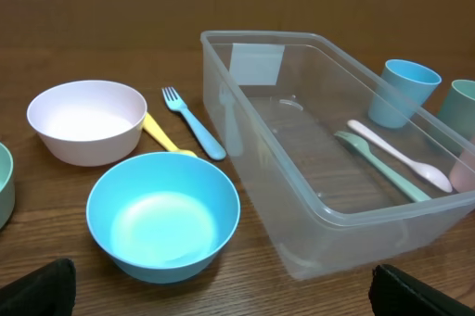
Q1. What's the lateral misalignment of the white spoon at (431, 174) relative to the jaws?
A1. Right by 20 cm.

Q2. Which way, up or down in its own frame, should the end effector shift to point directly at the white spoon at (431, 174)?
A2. Down.

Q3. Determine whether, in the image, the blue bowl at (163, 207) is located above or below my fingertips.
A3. Above.

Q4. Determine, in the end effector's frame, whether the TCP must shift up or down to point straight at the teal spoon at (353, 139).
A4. Down.

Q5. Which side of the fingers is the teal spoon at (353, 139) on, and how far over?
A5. Right by 17 cm.

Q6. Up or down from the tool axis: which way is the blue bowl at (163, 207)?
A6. Down.

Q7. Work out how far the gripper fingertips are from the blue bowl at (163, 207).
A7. 20 cm.

